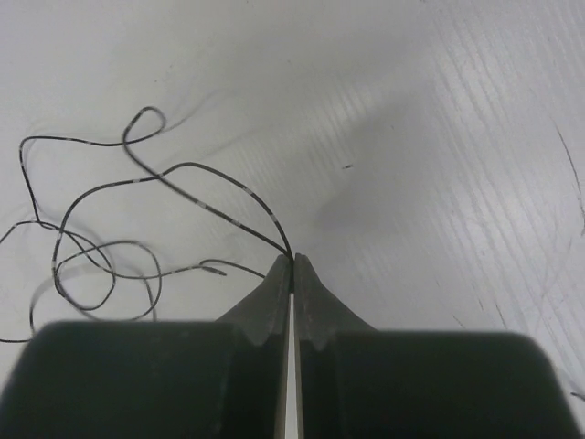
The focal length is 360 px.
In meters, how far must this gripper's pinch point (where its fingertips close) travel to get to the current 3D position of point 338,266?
0.066

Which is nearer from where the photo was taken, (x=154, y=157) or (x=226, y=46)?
(x=226, y=46)

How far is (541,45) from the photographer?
6.20 inches

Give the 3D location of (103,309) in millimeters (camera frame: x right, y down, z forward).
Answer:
(-146, 68, 267)

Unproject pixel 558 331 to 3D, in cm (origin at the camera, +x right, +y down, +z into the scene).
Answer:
(14.1, 6.0, 18.8)

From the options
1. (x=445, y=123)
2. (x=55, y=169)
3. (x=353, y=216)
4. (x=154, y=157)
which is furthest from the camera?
(x=55, y=169)

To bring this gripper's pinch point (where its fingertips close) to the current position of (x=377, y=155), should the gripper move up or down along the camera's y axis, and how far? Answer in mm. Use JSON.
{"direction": "up", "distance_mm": 51}

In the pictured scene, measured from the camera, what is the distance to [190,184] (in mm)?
218

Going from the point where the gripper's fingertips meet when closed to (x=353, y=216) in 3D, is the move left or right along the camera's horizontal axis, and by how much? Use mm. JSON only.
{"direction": "right", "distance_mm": 34}

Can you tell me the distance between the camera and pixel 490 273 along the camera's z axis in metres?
0.189

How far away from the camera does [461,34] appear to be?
0.538ft

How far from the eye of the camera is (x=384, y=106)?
0.591 ft

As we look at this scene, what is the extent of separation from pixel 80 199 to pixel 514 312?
281 mm

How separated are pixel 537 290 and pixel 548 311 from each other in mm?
13

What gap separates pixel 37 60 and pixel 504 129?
27.7 cm

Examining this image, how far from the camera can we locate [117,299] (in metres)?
0.260

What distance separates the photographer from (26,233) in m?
0.267

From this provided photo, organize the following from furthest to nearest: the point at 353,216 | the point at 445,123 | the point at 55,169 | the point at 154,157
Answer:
the point at 55,169 > the point at 154,157 > the point at 353,216 > the point at 445,123

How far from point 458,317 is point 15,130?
1.025 ft

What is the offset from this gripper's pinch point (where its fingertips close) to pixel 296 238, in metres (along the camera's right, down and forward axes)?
(0.002, -0.007, 0.061)

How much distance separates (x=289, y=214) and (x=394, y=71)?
0.093 metres

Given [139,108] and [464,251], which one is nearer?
[464,251]

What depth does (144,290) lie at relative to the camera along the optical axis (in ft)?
0.824

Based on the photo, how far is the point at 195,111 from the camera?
0.205 m

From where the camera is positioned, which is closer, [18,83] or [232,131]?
[232,131]

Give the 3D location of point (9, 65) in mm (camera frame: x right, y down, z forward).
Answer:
(-187, -101, 230)

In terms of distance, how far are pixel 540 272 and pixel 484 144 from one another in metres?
0.074
